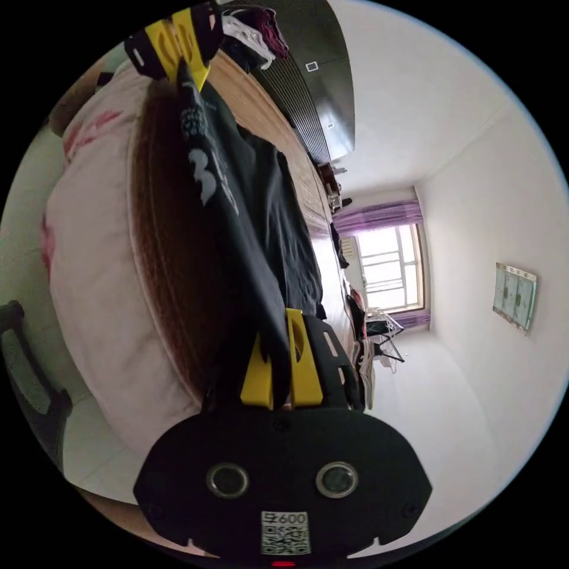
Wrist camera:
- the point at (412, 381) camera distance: 2.50 metres
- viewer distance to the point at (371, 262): 4.07 metres
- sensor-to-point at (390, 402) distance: 2.30 metres
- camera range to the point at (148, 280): 0.09 metres
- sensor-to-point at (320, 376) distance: 0.07 metres
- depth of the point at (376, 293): 4.27 metres
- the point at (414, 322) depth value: 3.87 metres
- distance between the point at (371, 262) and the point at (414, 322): 2.17 metres
